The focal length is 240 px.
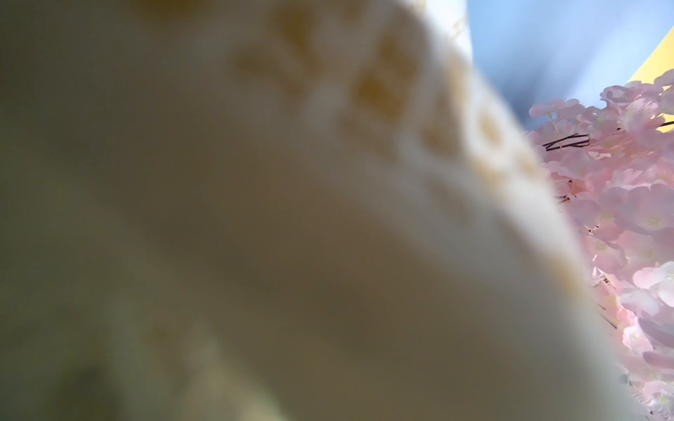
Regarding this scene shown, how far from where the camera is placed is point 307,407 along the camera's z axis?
55 millimetres

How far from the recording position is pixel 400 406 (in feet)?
0.203

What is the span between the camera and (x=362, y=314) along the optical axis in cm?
6.8

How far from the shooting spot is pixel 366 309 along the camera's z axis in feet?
0.226

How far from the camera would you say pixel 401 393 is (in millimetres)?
64

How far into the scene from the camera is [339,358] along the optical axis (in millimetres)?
63

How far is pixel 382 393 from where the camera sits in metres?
0.060

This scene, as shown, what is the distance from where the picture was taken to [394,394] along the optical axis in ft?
0.207
